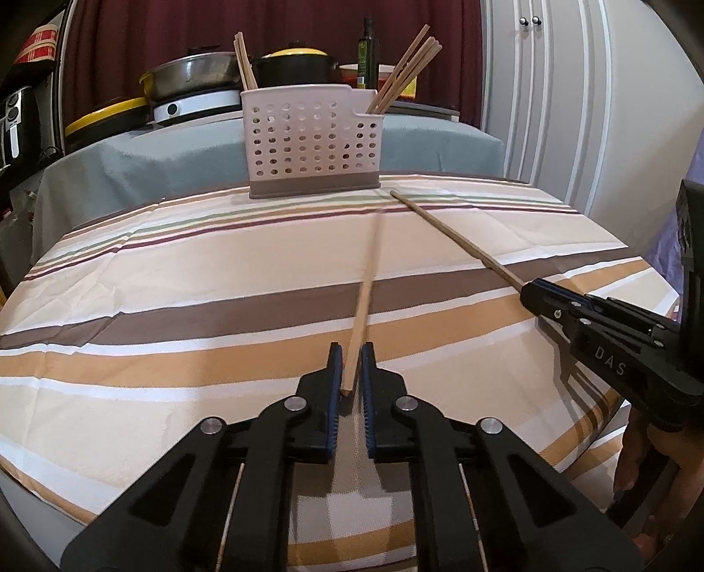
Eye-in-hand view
point 259,314 depth estimate = 15.8 cm
the slanting stick at 458,240 distance from lens = 24.2 cm
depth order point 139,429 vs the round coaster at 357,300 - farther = no round coaster in view
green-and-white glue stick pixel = not in view
white perforated utensil basket (x, y) = 313,141
